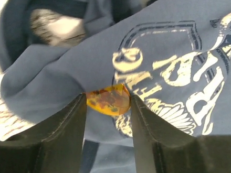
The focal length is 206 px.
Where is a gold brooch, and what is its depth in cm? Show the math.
Position in the image: (110, 98)
Edge pixels: (91, 107), (129, 96)
Apparent span = sqrt((129 - 91)**2 + (107 - 96)**2) = 40 px
True span ~ 2.8 cm
Depth = focal length * true span / apparent span = 206 * 2.8 / 40 = 14.4 cm
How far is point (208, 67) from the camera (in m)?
0.142
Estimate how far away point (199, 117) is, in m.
0.161
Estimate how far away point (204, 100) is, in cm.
15.6
